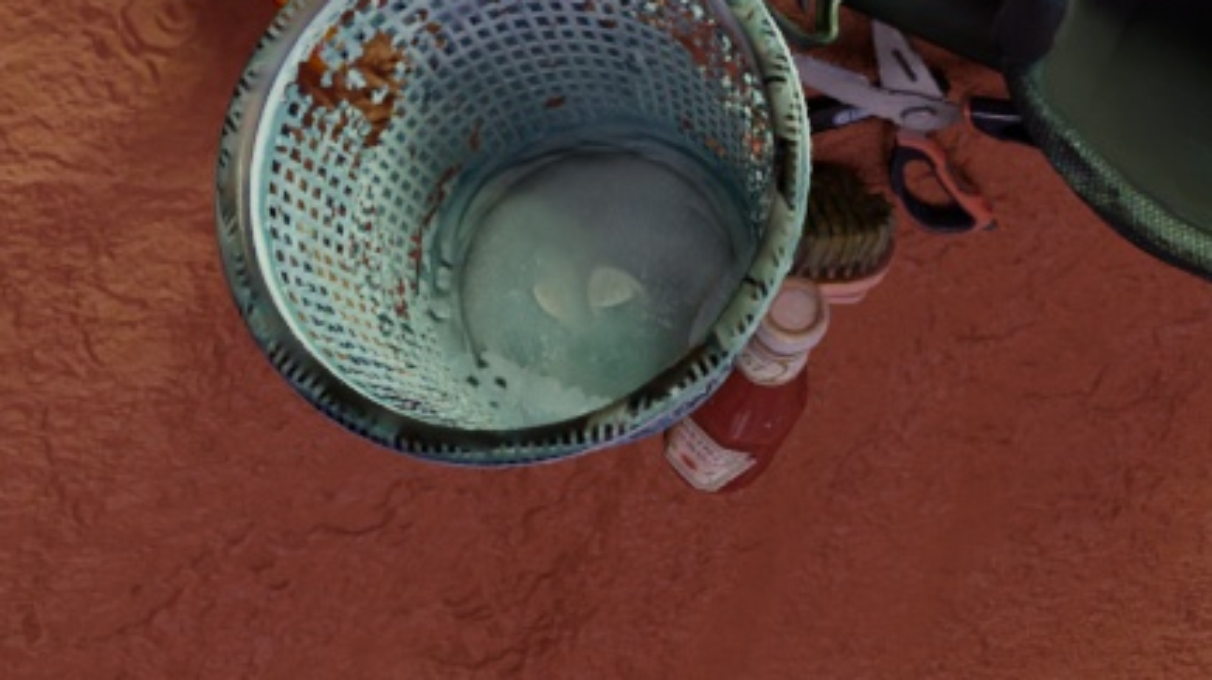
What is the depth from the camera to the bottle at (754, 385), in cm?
122.9
